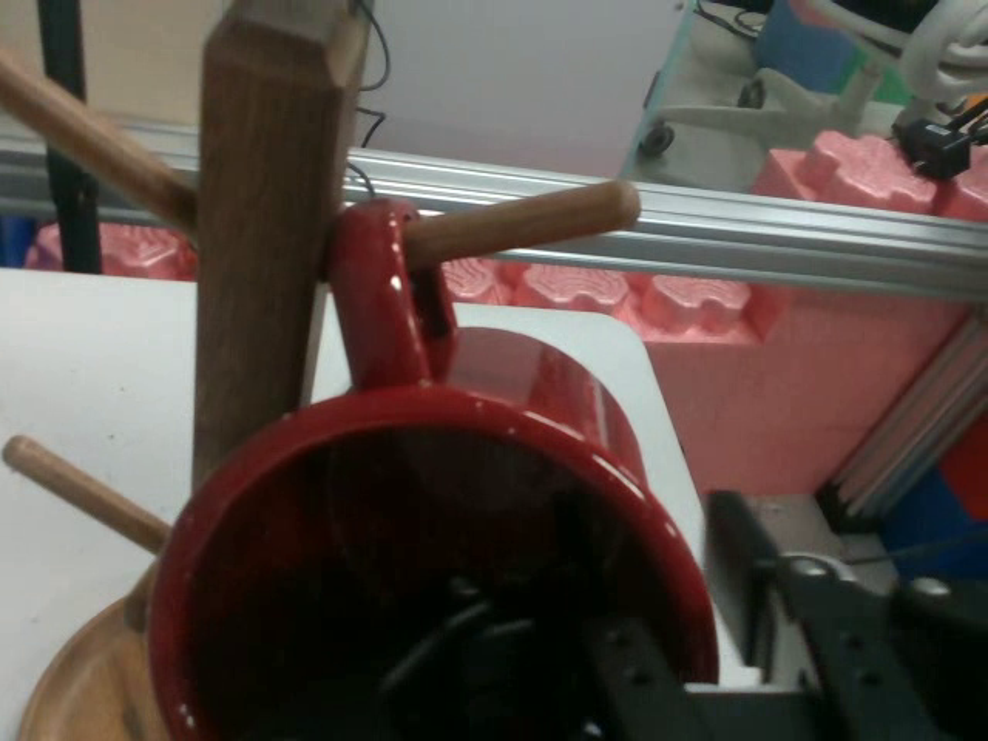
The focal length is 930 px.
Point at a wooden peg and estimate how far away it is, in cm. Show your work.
Location: (531, 221)
Opposite edges: (404, 247), (639, 201)
Size in the image = √((639 − 404)² + (247 − 201)²) = 239 px
Physical size ≈ 4.5 cm
Depth = focal length × physical size ÷ size in the image = 930 × 4.5 ÷ 239 = 17.5 cm
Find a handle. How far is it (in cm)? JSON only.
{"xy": [378, 301], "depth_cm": 16.5}
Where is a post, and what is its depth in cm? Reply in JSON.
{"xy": [263, 232], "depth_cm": 16.6}
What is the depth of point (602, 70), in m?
0.97
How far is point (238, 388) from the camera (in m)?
0.20
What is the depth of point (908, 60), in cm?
149.9
